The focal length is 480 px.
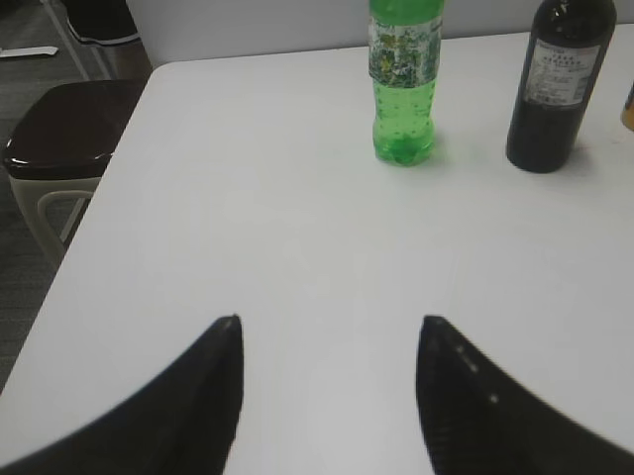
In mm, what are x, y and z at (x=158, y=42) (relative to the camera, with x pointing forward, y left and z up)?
(592, 196, 219)

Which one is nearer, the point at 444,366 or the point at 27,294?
the point at 444,366

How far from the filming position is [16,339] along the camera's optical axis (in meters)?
1.082

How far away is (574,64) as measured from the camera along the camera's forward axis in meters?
0.352

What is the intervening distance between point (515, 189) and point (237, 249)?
242 millimetres

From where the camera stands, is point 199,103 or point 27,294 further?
point 27,294

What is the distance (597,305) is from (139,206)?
380 mm

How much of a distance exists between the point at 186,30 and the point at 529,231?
0.446 meters

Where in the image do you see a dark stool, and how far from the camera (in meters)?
(58, 129), 0.770 meters

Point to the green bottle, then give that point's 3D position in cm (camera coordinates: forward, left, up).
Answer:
(404, 84), at (38.8, -6.8, 11.0)

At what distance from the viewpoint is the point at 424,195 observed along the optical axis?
16.65 inches

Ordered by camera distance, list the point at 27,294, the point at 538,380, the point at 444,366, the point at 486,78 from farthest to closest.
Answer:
the point at 27,294 > the point at 486,78 > the point at 538,380 > the point at 444,366

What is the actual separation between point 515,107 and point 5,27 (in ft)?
6.966

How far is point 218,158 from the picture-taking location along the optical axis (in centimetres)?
48.0

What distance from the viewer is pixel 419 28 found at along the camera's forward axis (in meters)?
0.355

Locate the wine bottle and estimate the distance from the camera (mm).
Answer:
[558, 84], 367 mm

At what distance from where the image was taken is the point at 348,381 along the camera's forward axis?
31.8 centimetres

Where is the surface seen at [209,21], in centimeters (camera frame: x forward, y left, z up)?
(57.4, 12.9, 23.7)

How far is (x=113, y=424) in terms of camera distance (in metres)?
0.072

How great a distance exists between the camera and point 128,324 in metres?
0.362
